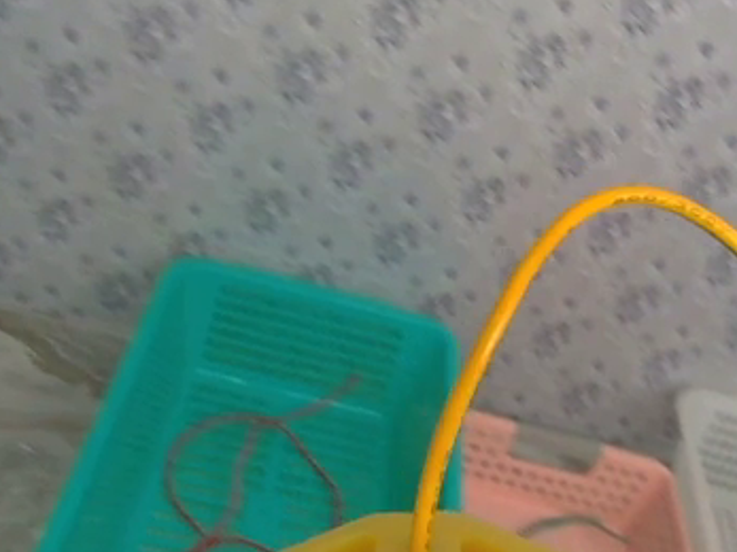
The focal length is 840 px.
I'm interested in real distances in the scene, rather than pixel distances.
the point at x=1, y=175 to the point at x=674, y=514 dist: 63.3 cm
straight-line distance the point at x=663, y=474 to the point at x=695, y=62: 34.7 cm
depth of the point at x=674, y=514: 68.7 cm
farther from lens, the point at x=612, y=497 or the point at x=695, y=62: the point at x=612, y=497
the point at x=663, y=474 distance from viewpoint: 71.3 cm
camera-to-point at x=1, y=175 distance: 71.4 cm
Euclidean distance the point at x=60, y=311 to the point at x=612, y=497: 53.7 cm
